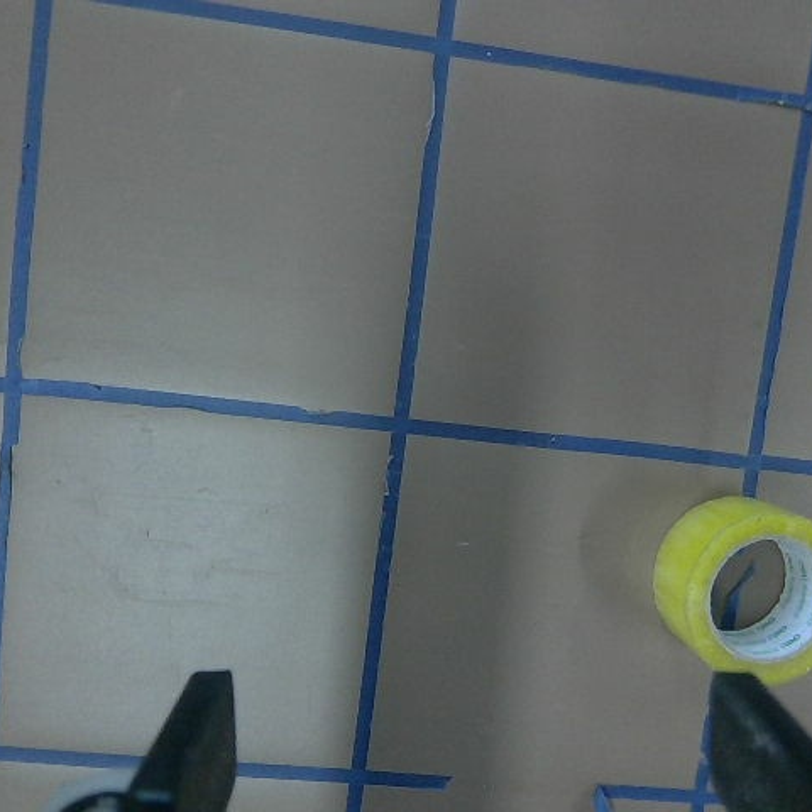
lateral offset of the yellow tape roll seen at x=801, y=630 from the gripper fingers?
Right 24.4 centimeters

What's the approach-axis offset to the yellow tape roll seen at x=801, y=630 from the fingertips?
33.5 centimeters

